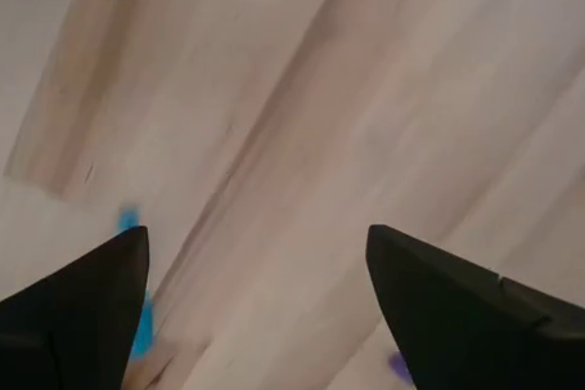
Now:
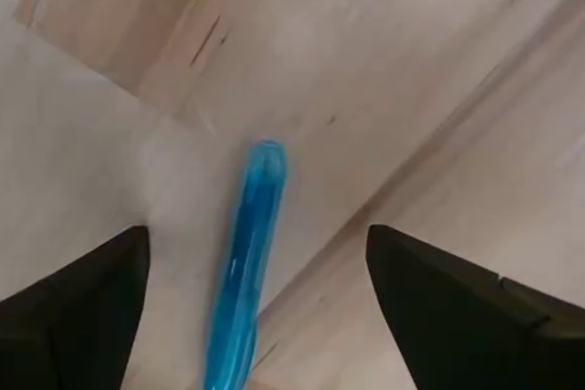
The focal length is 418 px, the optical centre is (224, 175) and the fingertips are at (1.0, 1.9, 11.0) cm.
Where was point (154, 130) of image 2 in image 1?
[74, 214]
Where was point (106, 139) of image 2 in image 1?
[52, 222]
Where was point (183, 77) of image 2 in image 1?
[82, 188]
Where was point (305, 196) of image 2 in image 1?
[159, 227]
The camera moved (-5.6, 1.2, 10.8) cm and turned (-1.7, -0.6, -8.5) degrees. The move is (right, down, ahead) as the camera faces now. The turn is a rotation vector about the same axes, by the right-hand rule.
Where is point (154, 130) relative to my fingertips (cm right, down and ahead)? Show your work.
In image 1: (74, 214)
Lens distortion: small
Without the rotation = (74, 214) rotated by (1.7, 0.6, 8.5) degrees = (76, 179)
Disparity in x = 76 - 154 = -78 px
Pixels from centre = 76 - 224 = -148 px
Depth = (focal length · move right - pixels from centre · move ahead) / disparity = (418 · (-5.6) - (-148) · 10.8) / (-78) = (-2340.8 - (-1598.4)) / (-78) = -742.4 / (-78) = 9.5 cm
Right of the camera = (x - centre x) · depth / focal length = (154 - 224) · 9.5 / 418 = -1.6 cm
Down from the camera = (y - centre y) · depth / focal length = (130 - 175) · 9.5 / 418 = -1.0 cm
Offset = (right, down, depth) - fingertips = (-1.6, -1.0, 9.5) - (1.0, 1.9, 11.0) = (-2.6, -2.9, -1.5) cm
Is that point where the fingertips would close? no
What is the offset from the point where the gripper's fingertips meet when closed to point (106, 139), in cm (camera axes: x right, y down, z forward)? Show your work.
In image 1: (52, 222)
Lens distortion: small
Without the rotation = (52, 222) rotated by (1.7, 0.6, 8.5) degrees = (53, 184)
Disparity in x = 53 - 106 = -53 px
Pixels from centre = 53 - 224 = -171 px
Depth = (focal length · move right - pixels from centre · move ahead) / disparity = (418 · (-5.6) - (-171) · 10.8) / (-53) = (-2340.8 - (-1846.8)) / (-53) = -494 / (-53) = 9.3 cm
Right of the camera = (x - centre x) · depth / focal length = (106 - 224) · 9.3 / 418 = -2.6 cm
Down from the camera = (y - centre y) · depth / focal length = (139 - 175) · 9.3 / 418 = -0.8 cm
Offset = (right, down, depth) - fingertips = (-2.6, -0.8, 9.3) - (1.0, 1.9, 11.0) = (-3.6, -2.7, -1.7) cm
Is that point where the fingertips would close? no
